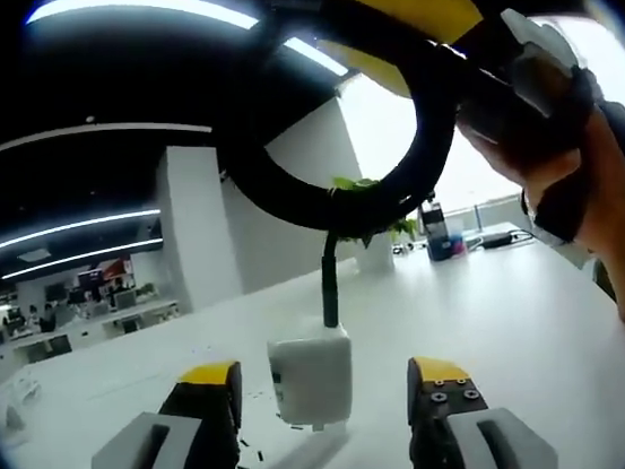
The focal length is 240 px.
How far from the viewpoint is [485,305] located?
254mm

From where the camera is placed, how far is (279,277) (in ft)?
10.655

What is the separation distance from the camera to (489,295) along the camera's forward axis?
279mm

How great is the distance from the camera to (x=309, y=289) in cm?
78.9

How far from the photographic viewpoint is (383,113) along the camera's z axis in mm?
2191

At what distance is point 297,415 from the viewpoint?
3.90 inches

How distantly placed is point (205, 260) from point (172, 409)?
108.22 inches

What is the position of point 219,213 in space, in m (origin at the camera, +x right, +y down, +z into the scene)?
(-1.135, -0.275, 2.784)

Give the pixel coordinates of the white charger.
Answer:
(310, 376)

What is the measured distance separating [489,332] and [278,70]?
2.744 metres

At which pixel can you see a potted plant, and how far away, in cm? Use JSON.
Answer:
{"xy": [375, 257], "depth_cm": 79.1}

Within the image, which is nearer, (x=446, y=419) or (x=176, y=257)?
(x=446, y=419)

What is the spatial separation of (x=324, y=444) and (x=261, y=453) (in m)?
0.047

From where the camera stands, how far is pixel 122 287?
3.220 meters

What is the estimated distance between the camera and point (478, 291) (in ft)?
1.034

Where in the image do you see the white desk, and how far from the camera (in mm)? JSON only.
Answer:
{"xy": [511, 318], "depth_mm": 191}

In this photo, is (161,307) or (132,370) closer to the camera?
(132,370)

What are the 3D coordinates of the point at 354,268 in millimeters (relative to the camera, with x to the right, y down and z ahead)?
(183, 148, 1030)

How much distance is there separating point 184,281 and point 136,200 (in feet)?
8.154

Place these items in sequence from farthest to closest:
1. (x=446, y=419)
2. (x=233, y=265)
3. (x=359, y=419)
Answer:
(x=233, y=265) → (x=359, y=419) → (x=446, y=419)
